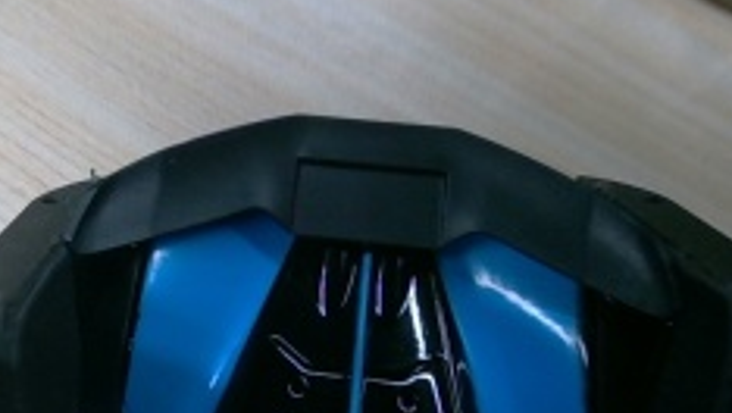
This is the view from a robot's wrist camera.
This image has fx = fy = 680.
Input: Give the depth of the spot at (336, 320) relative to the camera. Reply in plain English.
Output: From where the picture was taken, the spot at (336, 320) is about 7.6 centimetres away.
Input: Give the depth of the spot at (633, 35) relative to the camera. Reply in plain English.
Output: From where the picture was taken, the spot at (633, 35) is about 13.2 centimetres away.
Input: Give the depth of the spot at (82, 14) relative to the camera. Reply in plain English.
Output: From where the picture was taken, the spot at (82, 14) is about 12.9 centimetres away.
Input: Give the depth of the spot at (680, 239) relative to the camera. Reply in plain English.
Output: From where the picture was taken, the spot at (680, 239) is about 8.2 centimetres away.
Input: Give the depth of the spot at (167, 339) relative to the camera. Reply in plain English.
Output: From where the picture was taken, the spot at (167, 339) is about 7.4 centimetres away.
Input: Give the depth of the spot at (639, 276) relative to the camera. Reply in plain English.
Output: From where the picture was taken, the spot at (639, 276) is about 7.9 centimetres away.
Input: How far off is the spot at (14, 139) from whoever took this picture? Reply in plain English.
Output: From where the picture was taken, the spot at (14, 139) is about 12.3 centimetres away.
